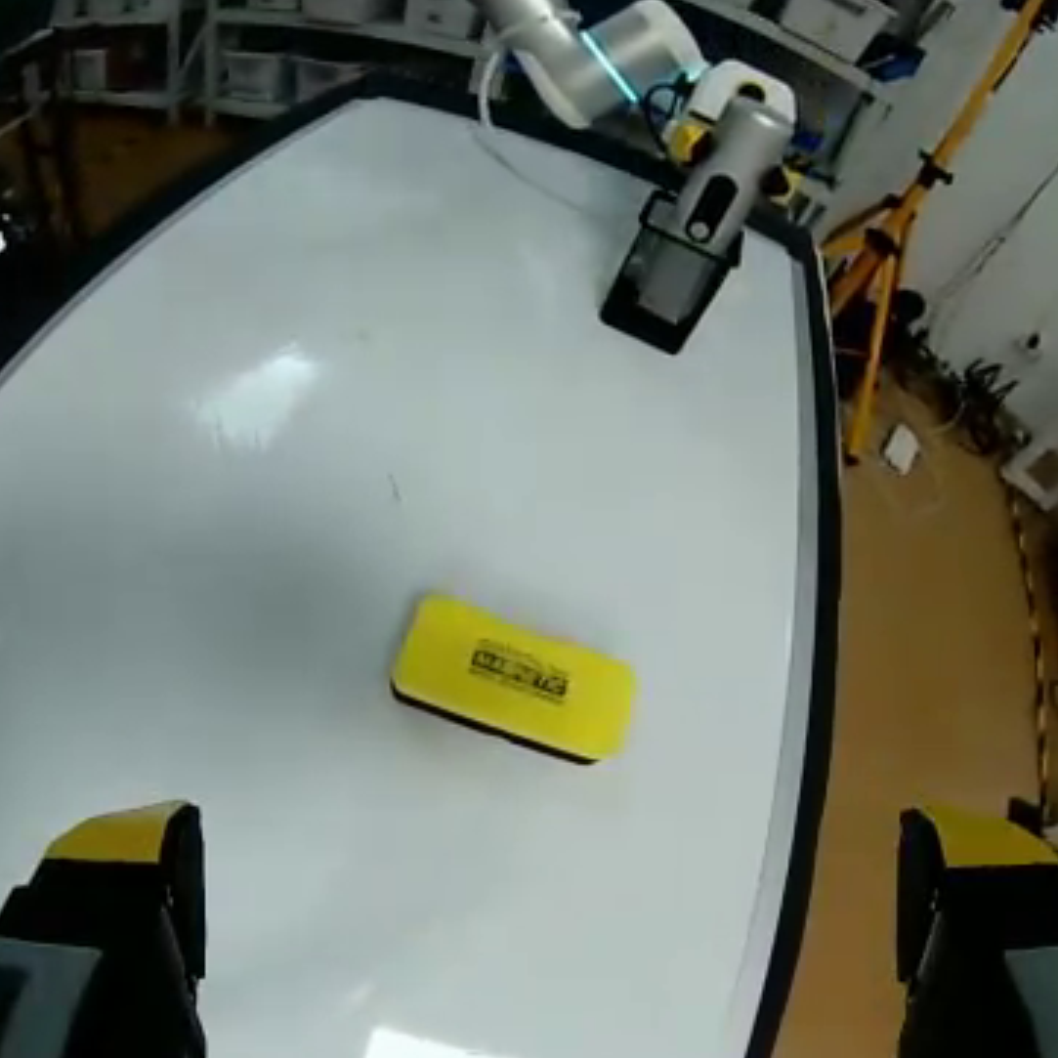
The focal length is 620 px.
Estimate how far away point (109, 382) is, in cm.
31.8
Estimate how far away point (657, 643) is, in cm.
33.8
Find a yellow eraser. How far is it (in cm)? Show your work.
Location: (552, 696)
Edges: (406, 642), (626, 723)
Apparent size = sqrt((626 - 406)**2 + (723 - 642)**2) = 234 px
Real size ~ 11.0 cm
Depth = focal length * real size / apparent size = 620 * 11.0 / 234 = 29.1 cm
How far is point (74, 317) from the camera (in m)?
0.333
